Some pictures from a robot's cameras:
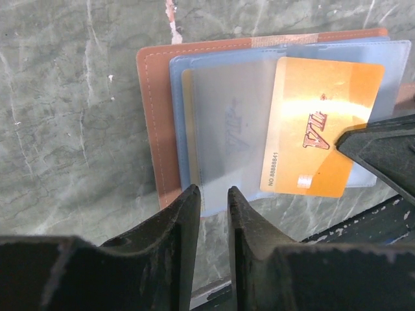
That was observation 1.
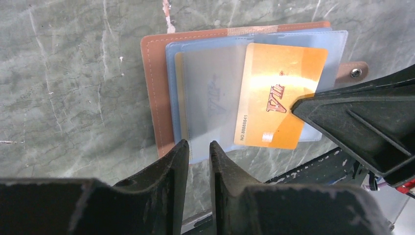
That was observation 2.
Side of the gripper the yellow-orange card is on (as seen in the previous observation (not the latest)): right
